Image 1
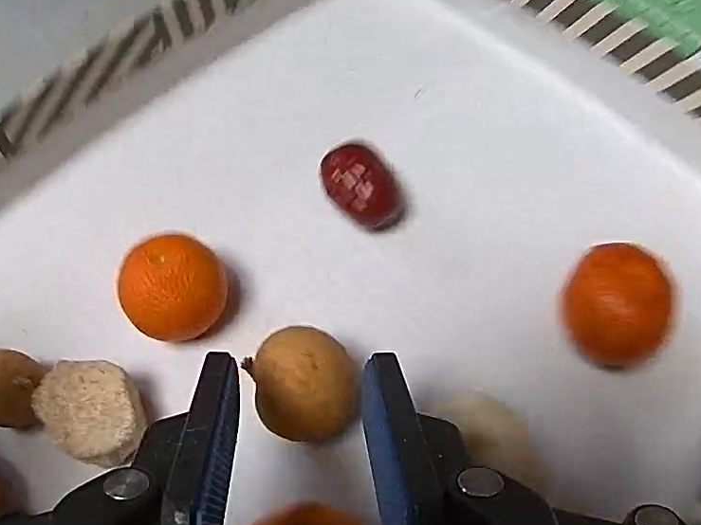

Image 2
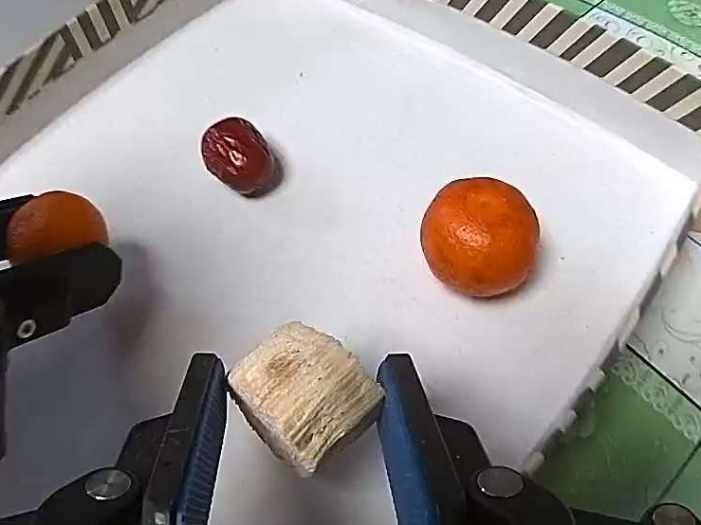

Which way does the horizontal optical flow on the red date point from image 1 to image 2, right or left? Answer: left
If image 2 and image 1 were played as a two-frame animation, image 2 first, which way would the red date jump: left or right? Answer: right
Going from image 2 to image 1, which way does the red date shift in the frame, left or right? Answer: right
